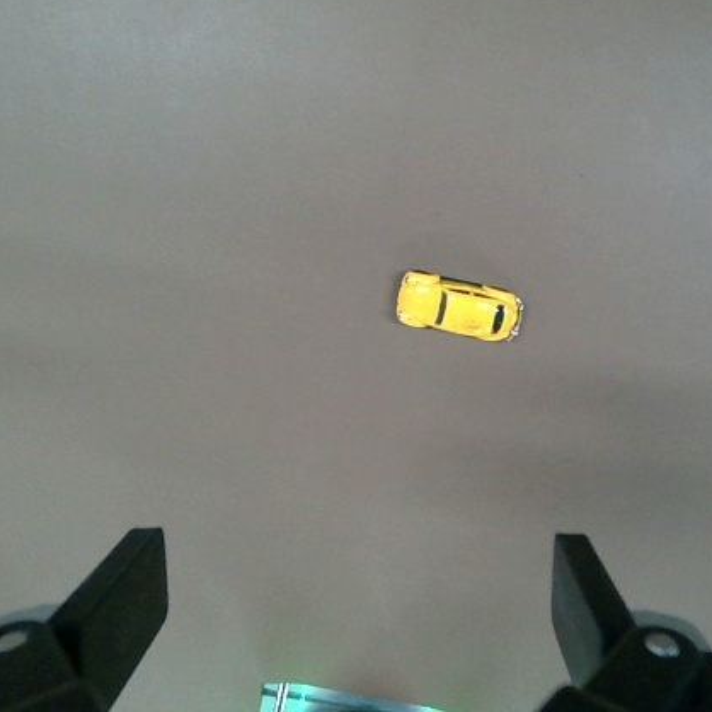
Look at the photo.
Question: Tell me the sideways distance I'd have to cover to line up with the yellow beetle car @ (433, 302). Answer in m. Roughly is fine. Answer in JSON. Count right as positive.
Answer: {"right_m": 0.03}

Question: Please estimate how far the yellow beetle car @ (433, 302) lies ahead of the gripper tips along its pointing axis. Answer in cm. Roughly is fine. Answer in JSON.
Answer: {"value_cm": 40}

